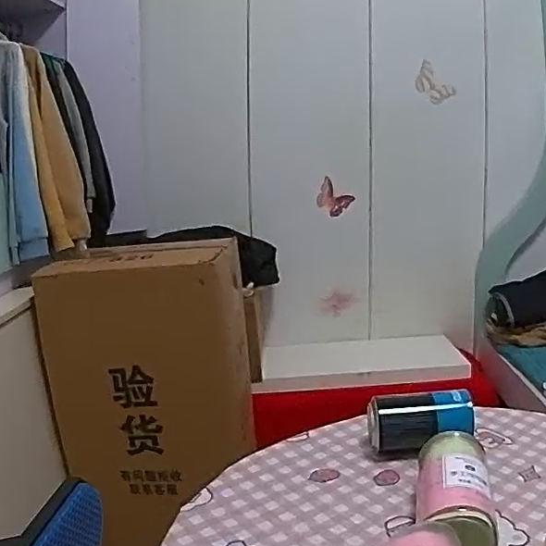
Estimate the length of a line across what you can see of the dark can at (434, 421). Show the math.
Physical size ≈ 11.6 cm
Edge pixels: (368, 427), (473, 419)
Size in the image = √((473 − 368)² + (427 − 419)²) = 105 px
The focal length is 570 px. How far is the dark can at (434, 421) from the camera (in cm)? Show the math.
Distance = focal length × physical size / size in the image = 570 × 11.6 / 105 = 63.0 cm
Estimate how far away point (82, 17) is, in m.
1.518
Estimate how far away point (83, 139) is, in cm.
148.4
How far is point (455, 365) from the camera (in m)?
1.694
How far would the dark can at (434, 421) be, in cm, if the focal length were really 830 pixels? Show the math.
Distance = focal length × physical size / size in the image = 830 × 11.6 / 105 = 91.7 cm
